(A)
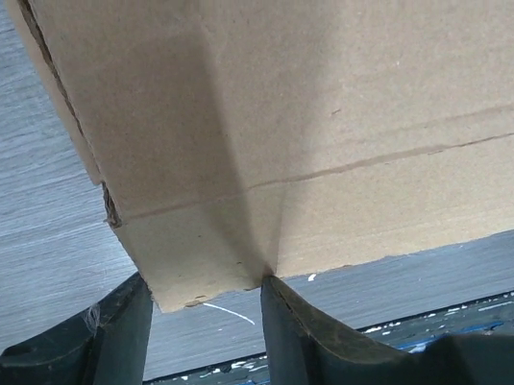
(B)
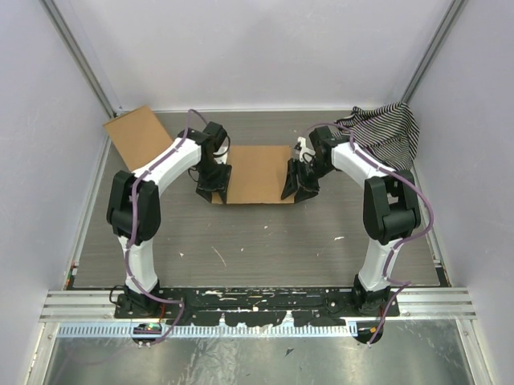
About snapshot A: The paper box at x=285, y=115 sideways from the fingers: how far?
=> 2.3 centimeters to the right
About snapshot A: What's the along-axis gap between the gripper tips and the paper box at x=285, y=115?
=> 0.6 centimeters
